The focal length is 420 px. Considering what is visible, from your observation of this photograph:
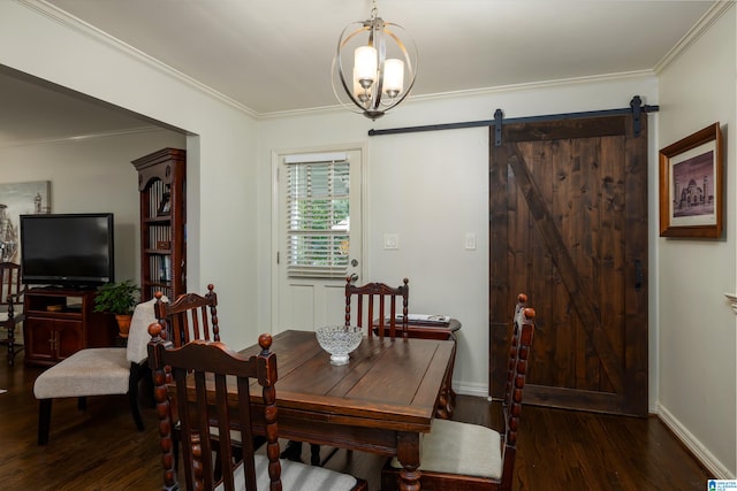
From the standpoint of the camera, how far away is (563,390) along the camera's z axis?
3.12 meters

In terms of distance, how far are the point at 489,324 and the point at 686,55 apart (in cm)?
218

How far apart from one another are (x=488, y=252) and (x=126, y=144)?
409 centimetres

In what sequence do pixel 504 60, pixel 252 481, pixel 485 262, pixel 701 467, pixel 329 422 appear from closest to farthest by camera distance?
1. pixel 252 481
2. pixel 329 422
3. pixel 701 467
4. pixel 504 60
5. pixel 485 262

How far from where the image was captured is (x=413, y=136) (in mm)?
3545

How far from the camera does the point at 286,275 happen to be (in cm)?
396

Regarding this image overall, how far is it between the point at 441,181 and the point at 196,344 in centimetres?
271

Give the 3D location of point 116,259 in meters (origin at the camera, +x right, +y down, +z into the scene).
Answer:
(-2.82, 0.15, 4.69)

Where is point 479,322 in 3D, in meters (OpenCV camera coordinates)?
(0.90, 0.63, 3.39)

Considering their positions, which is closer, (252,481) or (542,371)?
(252,481)

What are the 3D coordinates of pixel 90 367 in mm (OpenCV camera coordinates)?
(-1771, 777, 2664)

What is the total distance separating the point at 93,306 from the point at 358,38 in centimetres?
344

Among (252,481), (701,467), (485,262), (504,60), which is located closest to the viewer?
(252,481)

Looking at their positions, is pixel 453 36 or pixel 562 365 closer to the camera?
pixel 453 36

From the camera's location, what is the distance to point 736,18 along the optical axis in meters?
2.03

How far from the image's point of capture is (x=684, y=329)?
8.53 ft

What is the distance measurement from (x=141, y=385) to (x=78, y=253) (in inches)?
74.8

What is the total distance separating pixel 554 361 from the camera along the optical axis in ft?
10.4

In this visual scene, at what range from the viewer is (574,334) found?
123 inches

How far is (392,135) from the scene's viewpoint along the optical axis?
3.60 meters

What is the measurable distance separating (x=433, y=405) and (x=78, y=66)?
257 centimetres

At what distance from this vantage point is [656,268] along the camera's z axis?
2988 mm

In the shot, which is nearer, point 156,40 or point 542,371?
point 156,40
